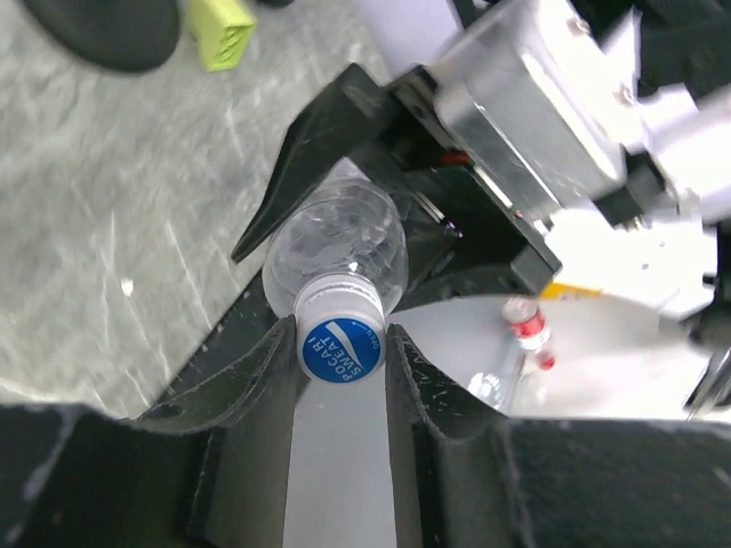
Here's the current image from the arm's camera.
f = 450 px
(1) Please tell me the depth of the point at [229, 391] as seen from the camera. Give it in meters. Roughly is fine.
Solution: 0.08 meters
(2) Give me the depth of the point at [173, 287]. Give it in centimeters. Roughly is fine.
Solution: 34 centimeters
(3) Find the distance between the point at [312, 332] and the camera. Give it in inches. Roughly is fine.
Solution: 5 inches
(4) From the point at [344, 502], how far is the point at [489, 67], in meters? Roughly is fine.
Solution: 0.48 meters
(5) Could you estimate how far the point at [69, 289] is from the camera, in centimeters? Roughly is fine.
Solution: 29 centimeters
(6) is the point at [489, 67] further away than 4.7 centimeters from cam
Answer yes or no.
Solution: Yes
